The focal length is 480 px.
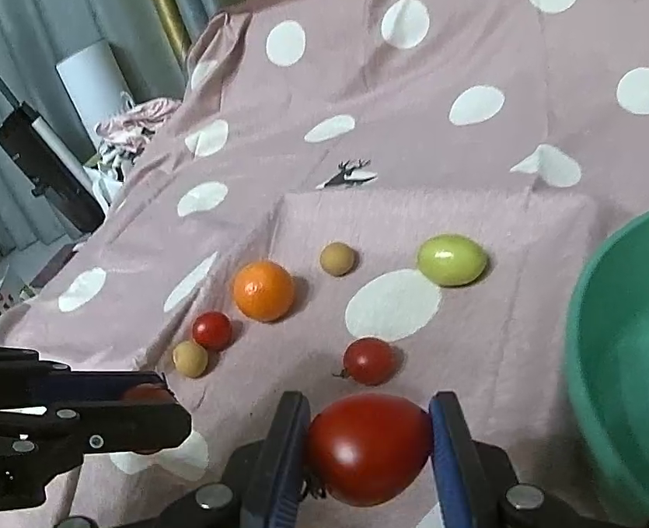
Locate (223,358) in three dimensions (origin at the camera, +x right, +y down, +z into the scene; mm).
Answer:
(-77, 70, 349)

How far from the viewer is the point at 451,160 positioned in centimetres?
45.7

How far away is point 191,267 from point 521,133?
35.9 cm

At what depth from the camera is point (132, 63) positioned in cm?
124.2

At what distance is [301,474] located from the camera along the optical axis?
0.335 ft

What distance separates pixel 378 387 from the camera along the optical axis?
0.278 metres

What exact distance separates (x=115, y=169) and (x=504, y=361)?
0.783 m

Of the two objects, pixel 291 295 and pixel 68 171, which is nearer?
pixel 291 295

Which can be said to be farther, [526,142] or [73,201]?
[73,201]

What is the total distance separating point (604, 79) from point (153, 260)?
544 mm

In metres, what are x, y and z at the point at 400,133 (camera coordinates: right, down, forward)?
(0.088, -0.156, 0.548)

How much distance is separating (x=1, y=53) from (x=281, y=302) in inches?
67.30

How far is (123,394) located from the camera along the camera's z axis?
18.2 cm

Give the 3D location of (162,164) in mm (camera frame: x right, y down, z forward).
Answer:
(-255, -156, 705)

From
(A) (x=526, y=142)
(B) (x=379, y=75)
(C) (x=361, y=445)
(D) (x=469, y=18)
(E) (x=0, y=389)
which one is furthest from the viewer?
(B) (x=379, y=75)

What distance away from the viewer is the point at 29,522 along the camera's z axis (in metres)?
0.255

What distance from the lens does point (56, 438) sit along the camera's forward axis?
0.125 metres

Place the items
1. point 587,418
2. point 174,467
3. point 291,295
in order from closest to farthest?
point 587,418 < point 174,467 < point 291,295

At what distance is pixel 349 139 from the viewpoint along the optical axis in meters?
0.584

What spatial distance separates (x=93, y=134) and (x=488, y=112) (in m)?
1.114

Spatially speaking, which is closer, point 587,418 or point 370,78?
point 587,418

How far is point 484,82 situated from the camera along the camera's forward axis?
1.732 ft

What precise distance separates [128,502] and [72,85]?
1.218 meters
